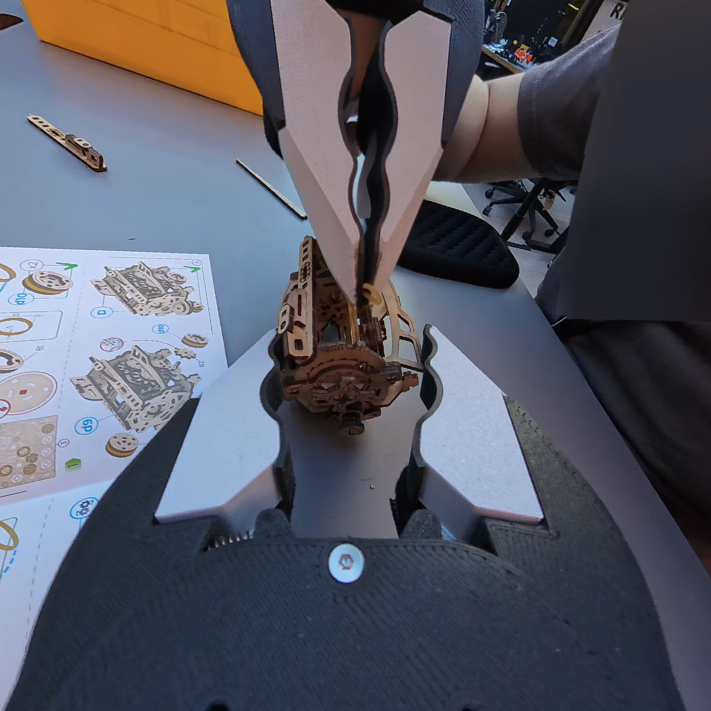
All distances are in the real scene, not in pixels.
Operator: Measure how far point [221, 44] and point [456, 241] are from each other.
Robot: About 0.345 metres.
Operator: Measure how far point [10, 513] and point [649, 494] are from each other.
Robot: About 0.374 metres.
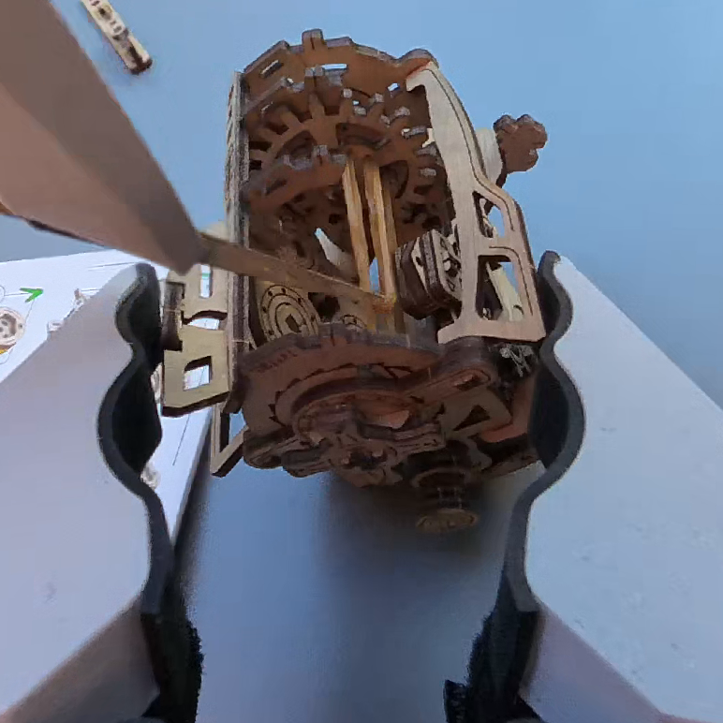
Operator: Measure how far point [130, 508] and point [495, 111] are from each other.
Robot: About 0.198 metres.
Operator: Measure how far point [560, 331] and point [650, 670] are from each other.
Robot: About 0.054 metres.
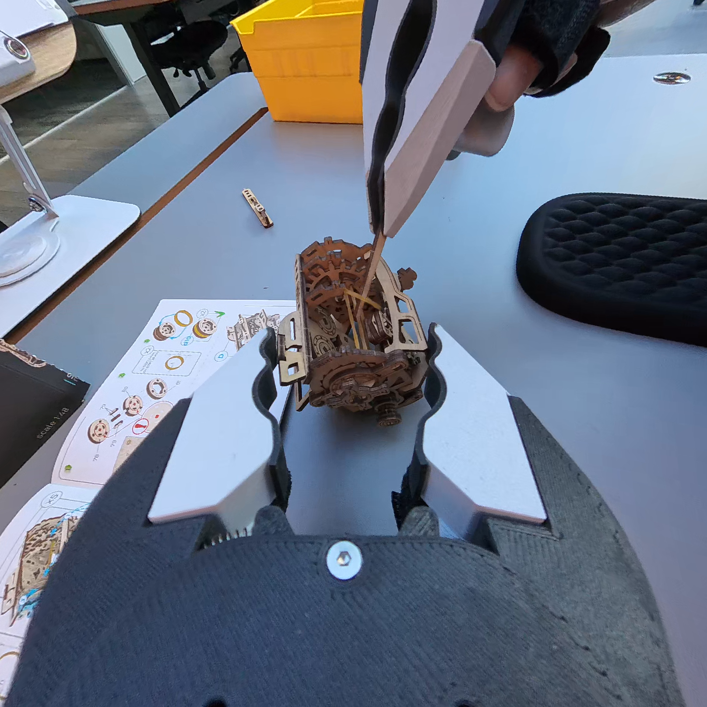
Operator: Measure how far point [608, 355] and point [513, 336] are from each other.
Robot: About 0.055 metres.
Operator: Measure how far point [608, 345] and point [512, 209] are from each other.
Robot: About 0.149 metres.
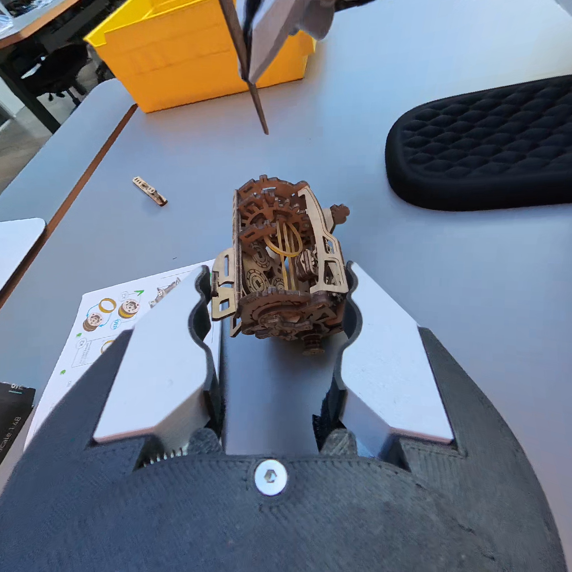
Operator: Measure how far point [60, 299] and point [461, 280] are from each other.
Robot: About 0.342 metres.
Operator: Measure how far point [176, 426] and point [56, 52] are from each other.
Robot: About 3.300 metres.
